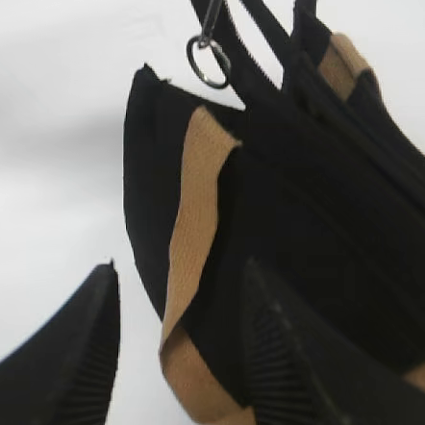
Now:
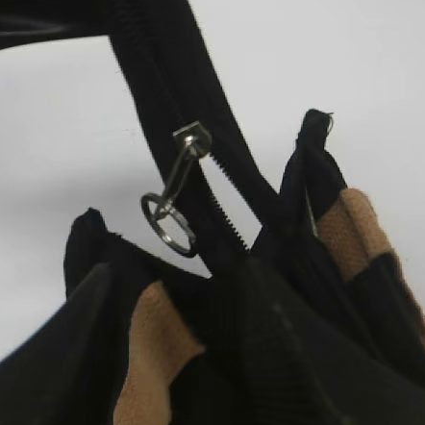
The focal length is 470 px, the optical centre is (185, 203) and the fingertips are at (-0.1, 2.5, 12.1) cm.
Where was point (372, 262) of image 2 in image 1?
[357, 80]
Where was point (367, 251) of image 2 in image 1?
[352, 72]
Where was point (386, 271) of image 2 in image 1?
[368, 86]
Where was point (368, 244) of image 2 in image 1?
[352, 67]
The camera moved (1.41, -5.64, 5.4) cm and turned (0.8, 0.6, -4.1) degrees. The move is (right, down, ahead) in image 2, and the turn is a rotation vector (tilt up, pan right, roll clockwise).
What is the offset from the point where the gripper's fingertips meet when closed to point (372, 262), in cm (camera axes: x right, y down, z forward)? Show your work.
Match in image 1: (357, 80)
Lens distortion: small
Corrected for the turn = (357, 80) rotated by (-0.8, -0.6, 4.1) degrees = (359, 100)
Disparity in y = 100 - 262 = -162 px
Pixels from centre = 100 - 203 = -103 px
Depth = (focal length × move down - pixels from centre × move ahead) / disparity = (470 × (-5.64) - (-103) × 5.4) / (-162) = (-2650.8 - (-556.2)) / (-162) = -2094.6 / (-162) = 12.9 cm
Right of the camera = (x - centre x) × depth / focal length = (372 - 185) × 12.9 / 470 = 5.1 cm
Down from the camera = (y - centre y) × depth / focal length = (262 - 203) × 12.9 / 470 = 1.6 cm
From the fingertips = (right, down, depth) - fingertips = (5.1, 1.6, 12.9) - (-0.1, 2.5, 12.1) = (5.2, -0.9, 0.8) cm
Between the fingers? no
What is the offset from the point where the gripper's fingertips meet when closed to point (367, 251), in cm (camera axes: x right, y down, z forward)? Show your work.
Match in image 1: (352, 72)
Lens distortion: small
Corrected for the turn = (352, 72) rotated by (-0.8, -0.6, 4.1) degrees = (355, 92)
Disparity in y = 92 - 251 = -159 px
Pixels from centre = 92 - 203 = -111 px
Depth = (focal length × move down - pixels from centre × move ahead) / disparity = (470 × (-5.64) - (-111) × 5.4) / (-159) = (-2650.8 - (-599.4)) / (-159) = -2051.4 / (-159) = 12.9 cm
Right of the camera = (x - centre x) × depth / focal length = (367 - 185) × 12.9 / 470 = 5.0 cm
Down from the camera = (y - centre y) × depth / focal length = (251 - 203) × 12.9 / 470 = 1.3 cm
From the fingertips = (right, down, depth) - fingertips = (5.0, 1.3, 12.9) - (-0.1, 2.5, 12.1) = (5.1, -1.2, 0.8) cm
Between the fingers? no
